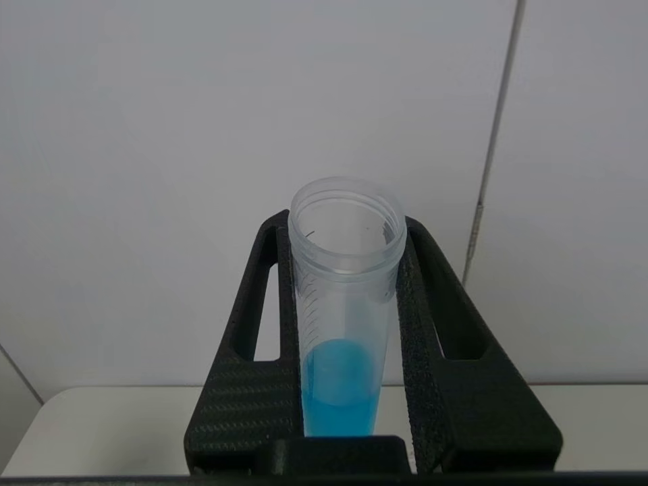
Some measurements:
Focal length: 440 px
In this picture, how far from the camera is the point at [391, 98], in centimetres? 25.3 cm
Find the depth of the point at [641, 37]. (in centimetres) 23.6 cm
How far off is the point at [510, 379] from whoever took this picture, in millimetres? 74 mm
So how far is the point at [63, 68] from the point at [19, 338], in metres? 0.283 m
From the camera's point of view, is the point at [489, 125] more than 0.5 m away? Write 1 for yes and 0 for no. 0
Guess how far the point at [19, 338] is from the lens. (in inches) 15.7 in
